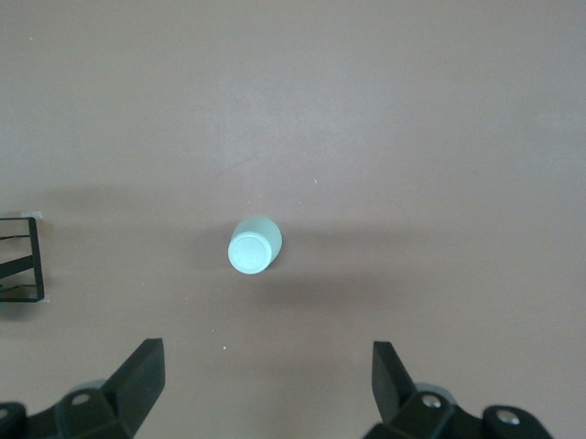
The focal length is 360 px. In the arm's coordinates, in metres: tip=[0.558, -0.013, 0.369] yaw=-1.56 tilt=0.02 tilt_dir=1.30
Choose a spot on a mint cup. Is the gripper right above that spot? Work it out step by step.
Mint cup: pixel (253, 246)
Spot straight below the gripper: (290, 233)
Error right in the picture ~ -0.046 m
Error up in the picture ~ -0.005 m
Picture right, in the arm's axes = (cos(yaw), sin(yaw)) = (cos(-1.56), sin(-1.56)) = (0.011, -1.000)
Picture up, in the arm's axes = (-sin(yaw), cos(yaw)) = (1.000, 0.011)
Move = error right * picture right + error up * picture up = -0.046 * (0.011, -1.000) + (-0.005) * (1.000, 0.011) = (-0.006, 0.046) m
Goal = tip + move = (0.558, -0.013) + (-0.006, 0.046) = (0.552, 0.033) m
Distance to move = sqrt((-0.006)**2 + 0.046**2) = 0.046 m
Lined up (within 0.02 m)? 0.046 >= 0.02, so no
